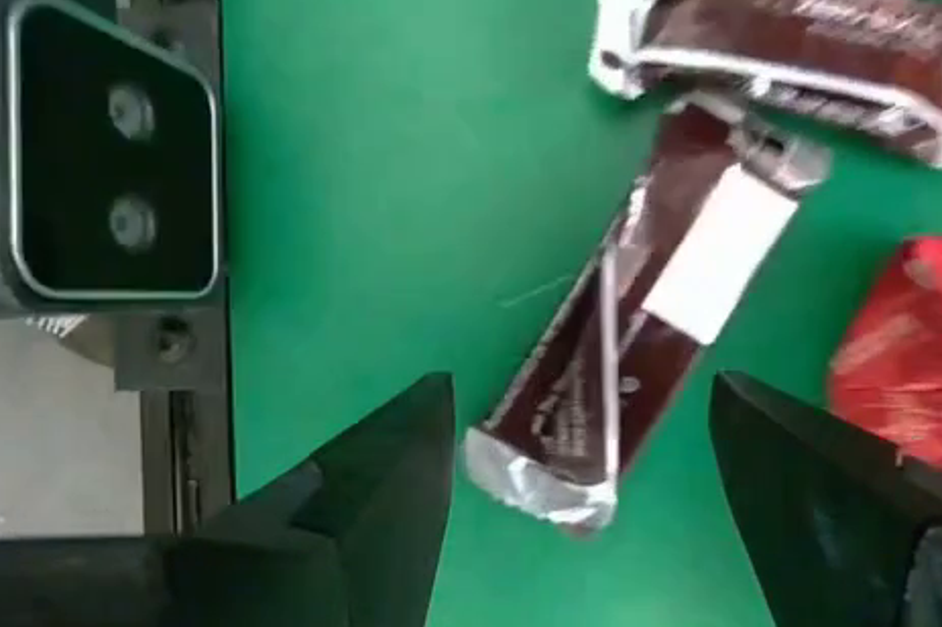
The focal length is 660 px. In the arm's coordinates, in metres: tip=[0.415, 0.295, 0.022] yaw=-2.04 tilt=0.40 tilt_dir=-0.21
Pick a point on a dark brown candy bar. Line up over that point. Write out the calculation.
Dark brown candy bar: pixel (633, 334)
Spot straight below the gripper: (595, 391)
Offset right in the image ≈ 0.006 m
Offset up in the image ≈ 0.010 m
Image right, in the arm's axes = (cos(yaw), sin(yaw)) = (cos(-2.04), sin(-2.04)) = (-0.452, -0.892)
Image up, in the arm's axes = (-sin(yaw), cos(yaw)) = (0.892, -0.452)
Move = offset right · image right + offset up · image up = 0.006 · (-0.452, -0.892) + 0.010 · (0.892, -0.452) = (0.006, -0.010) m
New position = tip + move = (0.415, 0.295) + (0.006, -0.010) = (0.421, 0.285) m
Distance to move = √(0.006² + (-0.010)²) = 0.012 m
Lined up already (within 0.02 m)? 0.012 < 0.02, so yes
